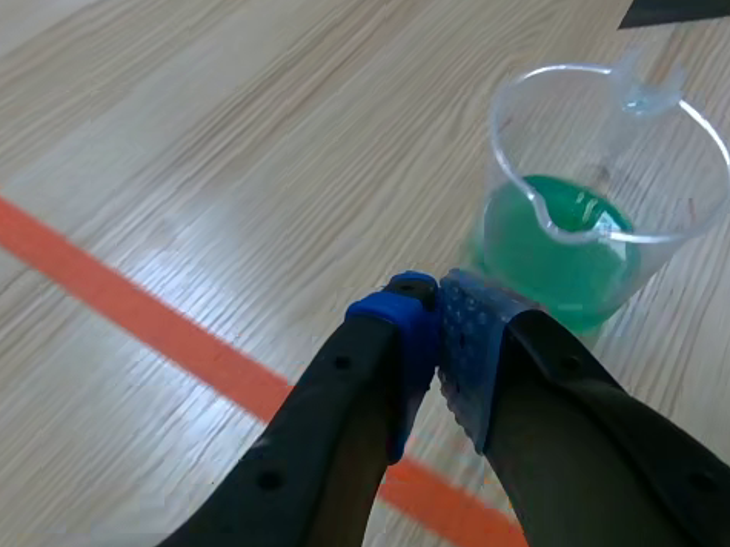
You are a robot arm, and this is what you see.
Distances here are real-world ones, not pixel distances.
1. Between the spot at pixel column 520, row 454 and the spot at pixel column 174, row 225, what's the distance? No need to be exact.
~23 centimeters.
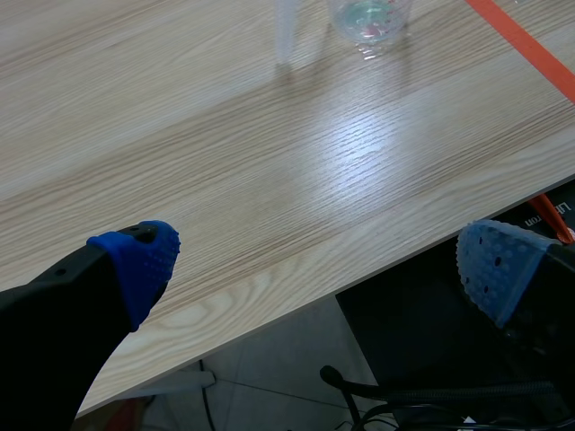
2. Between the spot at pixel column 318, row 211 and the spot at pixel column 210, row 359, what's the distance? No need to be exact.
~79 centimeters.
